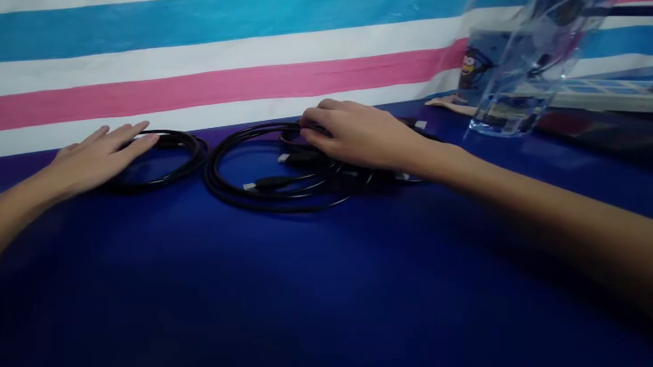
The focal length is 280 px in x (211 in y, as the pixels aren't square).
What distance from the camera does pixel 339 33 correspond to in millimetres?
367

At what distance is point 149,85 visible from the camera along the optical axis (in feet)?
1.149

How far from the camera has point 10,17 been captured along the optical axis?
0.199m

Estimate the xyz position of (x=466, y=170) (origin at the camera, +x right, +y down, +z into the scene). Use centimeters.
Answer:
(8.9, -1.3, 21.6)

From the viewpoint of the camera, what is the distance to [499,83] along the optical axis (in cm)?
39.9

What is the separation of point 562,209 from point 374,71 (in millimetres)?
351

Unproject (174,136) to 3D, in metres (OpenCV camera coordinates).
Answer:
(-0.200, -0.075, 0.334)

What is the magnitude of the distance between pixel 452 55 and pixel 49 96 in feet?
2.178

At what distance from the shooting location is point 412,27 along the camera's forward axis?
0.399m

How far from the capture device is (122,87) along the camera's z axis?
338mm

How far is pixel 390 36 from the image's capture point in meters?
0.397

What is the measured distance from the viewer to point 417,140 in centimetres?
22.7

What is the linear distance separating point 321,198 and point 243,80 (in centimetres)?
27.7

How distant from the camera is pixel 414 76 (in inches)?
18.92

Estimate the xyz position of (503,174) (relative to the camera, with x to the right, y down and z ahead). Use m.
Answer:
(0.111, -0.011, 0.220)
